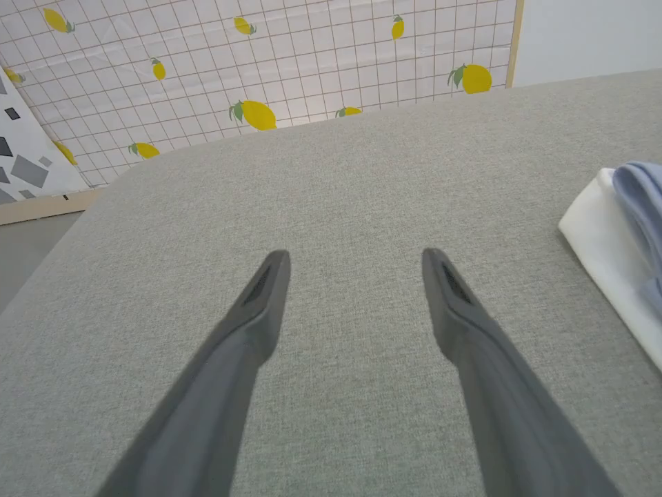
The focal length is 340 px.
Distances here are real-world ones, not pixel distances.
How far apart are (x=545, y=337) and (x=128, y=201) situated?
386 mm

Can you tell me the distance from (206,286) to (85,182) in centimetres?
102.4

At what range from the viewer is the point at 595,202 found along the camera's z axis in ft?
0.61

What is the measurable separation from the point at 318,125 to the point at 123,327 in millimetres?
305

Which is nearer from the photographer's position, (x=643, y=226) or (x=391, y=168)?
(x=643, y=226)

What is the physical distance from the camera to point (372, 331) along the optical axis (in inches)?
7.38

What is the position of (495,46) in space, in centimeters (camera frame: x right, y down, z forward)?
(40.9, -50.2, 79.3)

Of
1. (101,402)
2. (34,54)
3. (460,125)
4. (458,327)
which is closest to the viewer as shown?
(458,327)

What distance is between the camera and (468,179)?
25.9cm

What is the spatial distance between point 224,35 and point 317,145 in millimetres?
599

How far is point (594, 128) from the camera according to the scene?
285 mm

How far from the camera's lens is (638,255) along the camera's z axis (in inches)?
6.84

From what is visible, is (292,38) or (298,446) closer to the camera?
(298,446)

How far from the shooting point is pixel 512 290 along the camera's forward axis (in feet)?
0.61

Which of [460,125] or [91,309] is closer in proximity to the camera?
[91,309]

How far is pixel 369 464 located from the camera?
0.15 m

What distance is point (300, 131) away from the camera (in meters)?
0.41

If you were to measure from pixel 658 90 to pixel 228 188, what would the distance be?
18.20 inches

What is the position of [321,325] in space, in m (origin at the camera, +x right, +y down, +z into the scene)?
(-0.005, 0.044, 0.196)

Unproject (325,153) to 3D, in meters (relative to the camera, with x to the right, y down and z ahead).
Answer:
(-0.005, -0.096, 0.337)

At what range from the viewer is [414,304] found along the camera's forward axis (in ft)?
0.63

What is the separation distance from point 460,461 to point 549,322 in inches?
3.28

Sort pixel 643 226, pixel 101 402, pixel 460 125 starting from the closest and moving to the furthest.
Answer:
pixel 643 226 → pixel 101 402 → pixel 460 125
